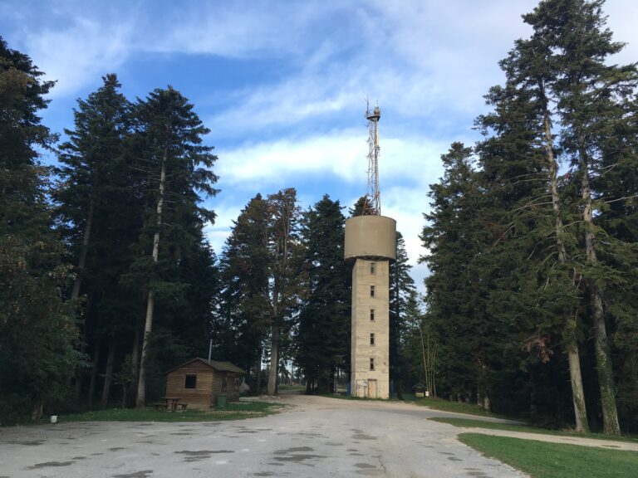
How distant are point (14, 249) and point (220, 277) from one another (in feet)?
127

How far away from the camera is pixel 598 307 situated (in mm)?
24422

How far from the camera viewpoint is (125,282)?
1222 inches

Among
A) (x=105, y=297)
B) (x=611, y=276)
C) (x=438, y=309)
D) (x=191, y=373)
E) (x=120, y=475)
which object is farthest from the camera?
(x=438, y=309)

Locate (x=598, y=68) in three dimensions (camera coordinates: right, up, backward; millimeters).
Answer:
(15384, 9395, -25531)

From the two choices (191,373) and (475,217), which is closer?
(191,373)

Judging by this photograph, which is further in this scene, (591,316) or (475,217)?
(475,217)

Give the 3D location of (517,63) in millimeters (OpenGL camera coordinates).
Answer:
(12404, 10954, -28922)

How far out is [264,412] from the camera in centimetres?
2756

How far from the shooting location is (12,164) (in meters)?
20.9

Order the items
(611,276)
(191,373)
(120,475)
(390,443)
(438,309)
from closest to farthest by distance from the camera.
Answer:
(120,475)
(390,443)
(611,276)
(191,373)
(438,309)

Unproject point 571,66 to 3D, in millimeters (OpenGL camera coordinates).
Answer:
(14266, 9754, -26250)

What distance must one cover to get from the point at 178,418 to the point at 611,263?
24.4 metres

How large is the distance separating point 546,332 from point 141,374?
24.8m

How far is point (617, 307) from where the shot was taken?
22.7 metres

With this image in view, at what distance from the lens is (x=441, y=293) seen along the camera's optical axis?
43344 millimetres

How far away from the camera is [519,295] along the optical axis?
78.3 feet

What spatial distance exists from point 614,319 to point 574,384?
4828 millimetres

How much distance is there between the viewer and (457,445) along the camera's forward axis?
49.0 feet

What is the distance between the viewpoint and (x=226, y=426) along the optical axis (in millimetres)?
19047

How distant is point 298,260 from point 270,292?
465cm

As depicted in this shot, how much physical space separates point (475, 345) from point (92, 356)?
33853 millimetres

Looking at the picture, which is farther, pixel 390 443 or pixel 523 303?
pixel 523 303
